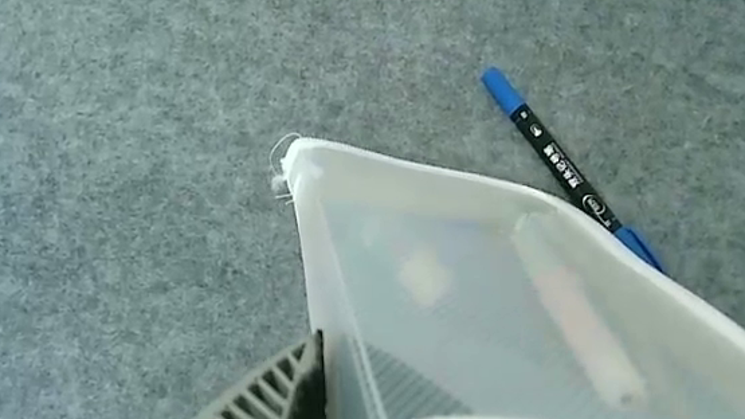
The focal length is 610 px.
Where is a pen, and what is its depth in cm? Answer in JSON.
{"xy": [564, 165], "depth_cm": 29.9}
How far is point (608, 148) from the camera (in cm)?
30.9
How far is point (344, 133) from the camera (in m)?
0.31
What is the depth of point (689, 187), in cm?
30.5
